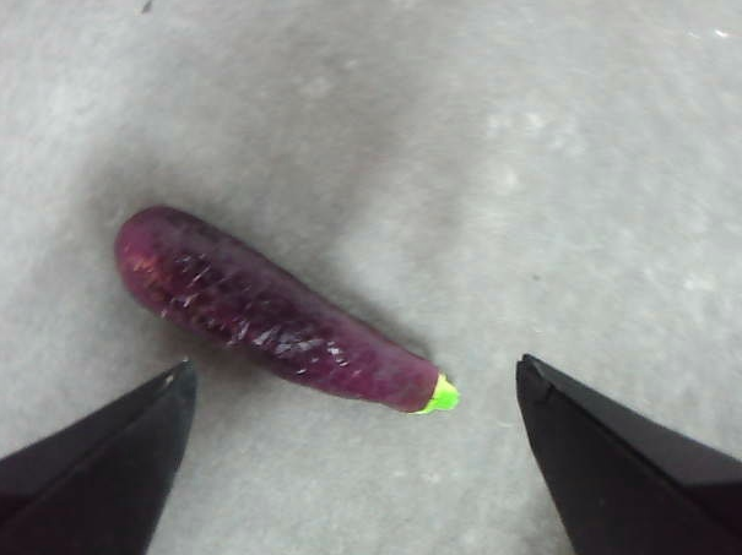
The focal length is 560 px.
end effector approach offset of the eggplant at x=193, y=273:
76 mm
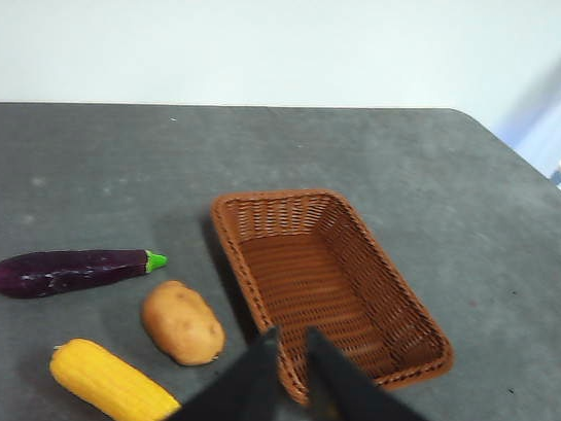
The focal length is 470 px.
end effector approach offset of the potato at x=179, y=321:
270 mm
